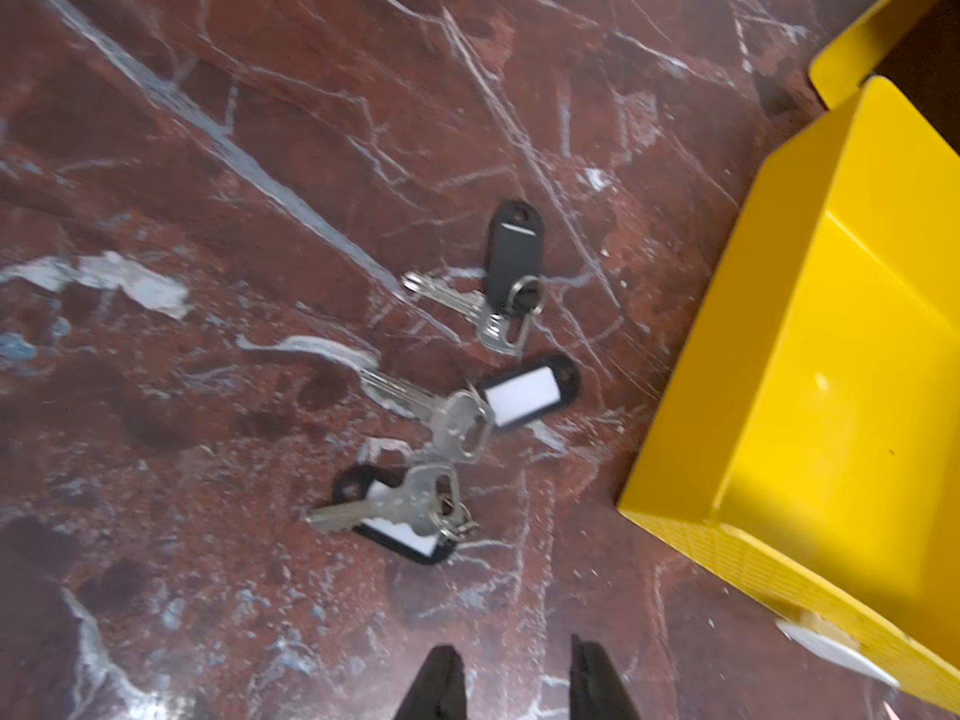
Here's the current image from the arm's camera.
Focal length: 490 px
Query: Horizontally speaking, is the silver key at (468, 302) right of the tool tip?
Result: no
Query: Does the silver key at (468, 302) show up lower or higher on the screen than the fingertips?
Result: higher
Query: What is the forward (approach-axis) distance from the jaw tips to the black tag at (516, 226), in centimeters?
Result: 15.2 cm
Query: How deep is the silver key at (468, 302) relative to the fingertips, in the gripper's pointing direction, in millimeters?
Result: 129 mm
